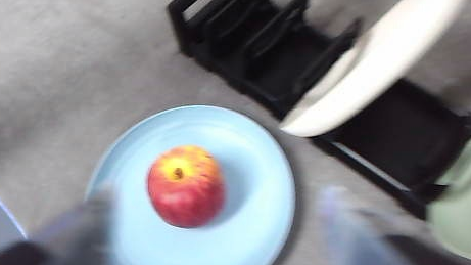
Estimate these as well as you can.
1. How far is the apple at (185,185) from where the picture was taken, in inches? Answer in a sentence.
The apple at (185,185) lies at roughly 15.5 inches from the camera.
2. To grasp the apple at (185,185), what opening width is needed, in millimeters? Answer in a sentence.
Width-wise, the apple at (185,185) comes in at 67 millimeters.
